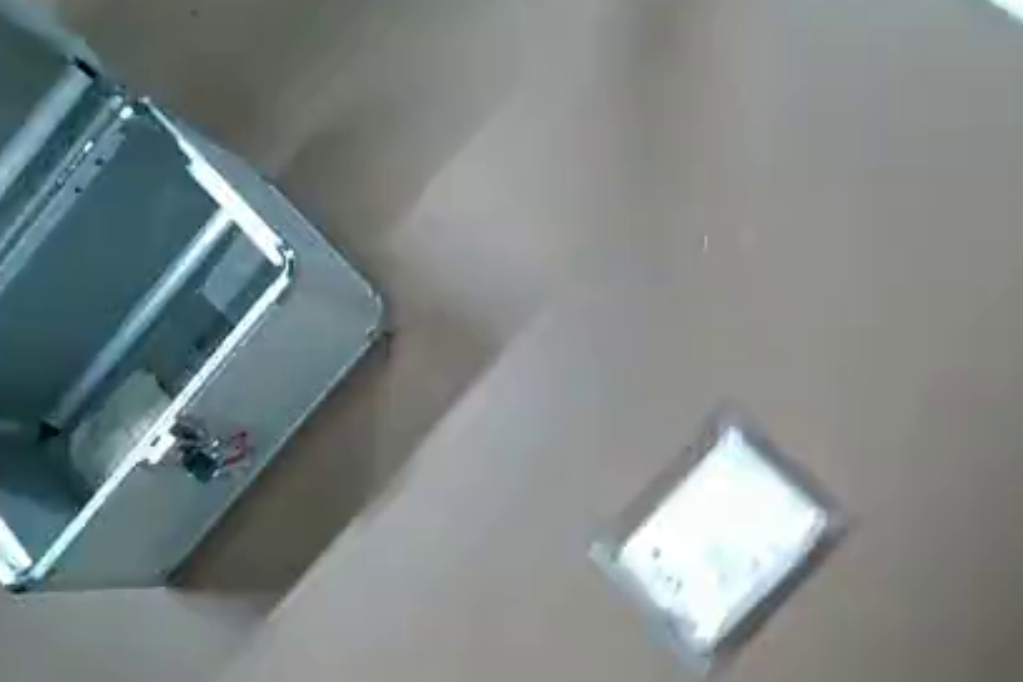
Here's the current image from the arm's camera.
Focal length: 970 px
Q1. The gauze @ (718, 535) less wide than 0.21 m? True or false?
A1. True.

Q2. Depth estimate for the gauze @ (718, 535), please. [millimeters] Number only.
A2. 541

